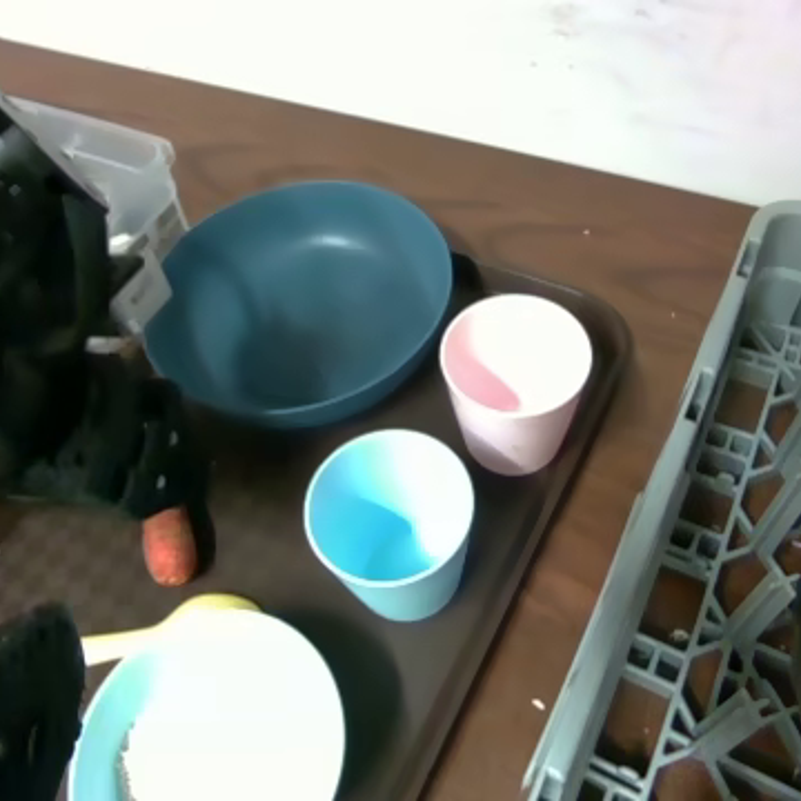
Left or right: where is the cup near [392, 490] relative to the jaws?
=> left
How far are the tips of the gripper jaws from the brown tray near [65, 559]?
=> 0.385 m
